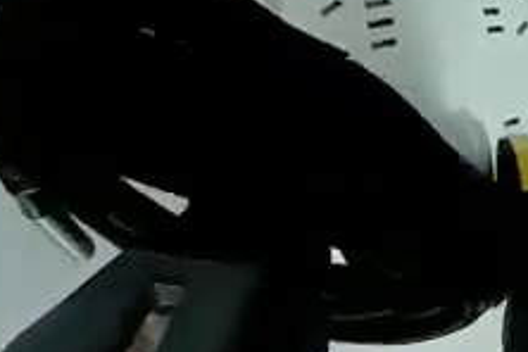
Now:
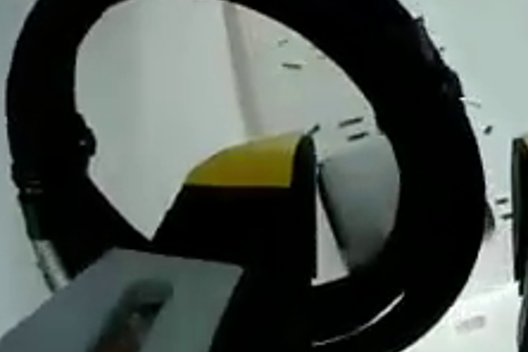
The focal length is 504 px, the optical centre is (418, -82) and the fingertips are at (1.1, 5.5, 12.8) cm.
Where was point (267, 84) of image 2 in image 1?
out of view
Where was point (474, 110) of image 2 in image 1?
[514, 3]
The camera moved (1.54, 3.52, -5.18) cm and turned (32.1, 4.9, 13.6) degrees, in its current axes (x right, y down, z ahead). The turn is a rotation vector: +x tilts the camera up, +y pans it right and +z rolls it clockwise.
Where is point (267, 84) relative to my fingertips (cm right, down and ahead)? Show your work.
Same point in image 1: out of view, so can't triangulate
Estimated depth ≈ 18.2 cm
Right of the camera ≈ -5.9 cm
Down from the camera ≈ 6.5 cm
Offset = (right, down, depth) - fingertips = (-5.9, 6.5, 18.2) - (1.1, 5.5, 12.8) = (-7.0, 1.0, 5.4) cm
Between the fingers? no
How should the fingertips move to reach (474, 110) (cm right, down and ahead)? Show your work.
Same point in image 1: (514, 3)
Lens distortion: noticeable, but triangulation still works here
Corrected for the turn = (514, 3) rotated by (-32.1, -4.9, -13.6) degrees = (553, 326)
Parallax in y = 326 - 110 = 216 px
Pixels from centre = 326 - (-82) = 408 px
Depth = (focal length · move down - pixels from centre · move ahead) / parallax = (504 · 3.52 - 408 · (-5.18)) / 216 = (1774.08 - (-2113.44)) / 216 = 3887.52 / 216 = 18.0 cm
Right of the camera ≈ 2.1 cm
Down from the camera ≈ 7.3 cm
Offset = (right, down, depth) - fingertips = (2.1, 7.3, 18.0) - (1.1, 5.5, 12.8) = (1.0, 1.8, 5.2) cm
Between the fingers? no
